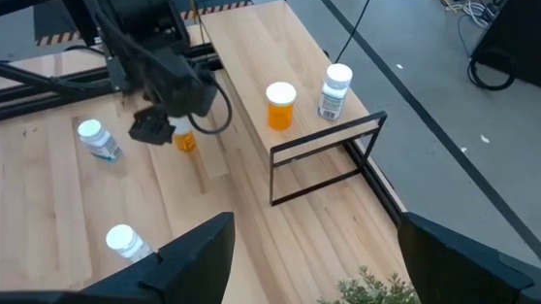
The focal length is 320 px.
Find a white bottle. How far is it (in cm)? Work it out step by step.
Pixel: (338, 77)
Opposite edges: (327, 119), (341, 64)
Span in the image = √((341 − 327)² + (119 − 64)²) = 57 px
Real span ≈ 9.0 cm
Depth = focal length × real span / span in the image = 320 × 9.0 / 57 = 50.5 cm
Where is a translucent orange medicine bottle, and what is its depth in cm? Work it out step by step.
Pixel: (280, 90)
Opposite edges: (281, 82), (281, 129)
Span in the image = 129 − 82 = 47 px
Real span ≈ 7.5 cm
Depth = focal length × real span / span in the image = 320 × 7.5 / 47 = 51.1 cm
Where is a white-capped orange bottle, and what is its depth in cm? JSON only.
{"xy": [183, 139], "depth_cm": 62.5}
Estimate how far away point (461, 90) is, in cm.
206.0
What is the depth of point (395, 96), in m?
1.99
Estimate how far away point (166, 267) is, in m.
0.07
